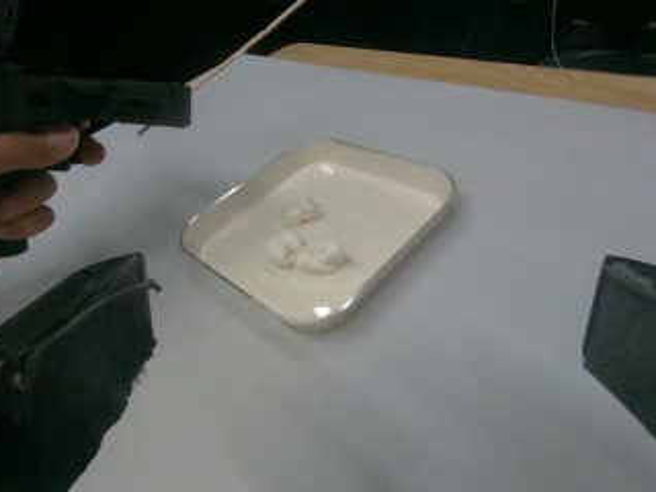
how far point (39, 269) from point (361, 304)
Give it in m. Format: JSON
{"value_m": 0.269}

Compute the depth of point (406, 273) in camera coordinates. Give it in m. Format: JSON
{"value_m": 0.262}

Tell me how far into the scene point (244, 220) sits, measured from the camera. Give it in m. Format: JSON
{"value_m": 0.335}

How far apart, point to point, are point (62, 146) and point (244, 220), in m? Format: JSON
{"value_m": 0.133}

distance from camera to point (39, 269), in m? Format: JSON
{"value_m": 0.350}

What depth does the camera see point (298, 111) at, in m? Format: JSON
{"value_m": 0.458}

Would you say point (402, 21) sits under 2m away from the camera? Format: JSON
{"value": true}

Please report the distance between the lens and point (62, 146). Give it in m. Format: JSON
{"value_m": 0.234}

